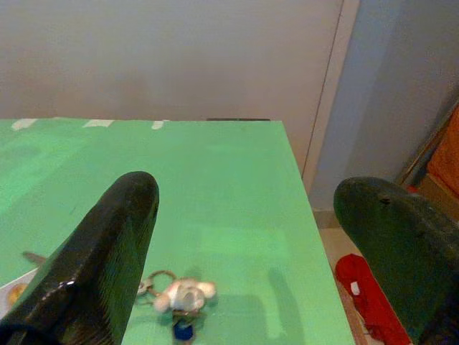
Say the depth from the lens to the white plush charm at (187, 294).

22.9 centimetres

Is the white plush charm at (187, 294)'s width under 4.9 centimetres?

Yes

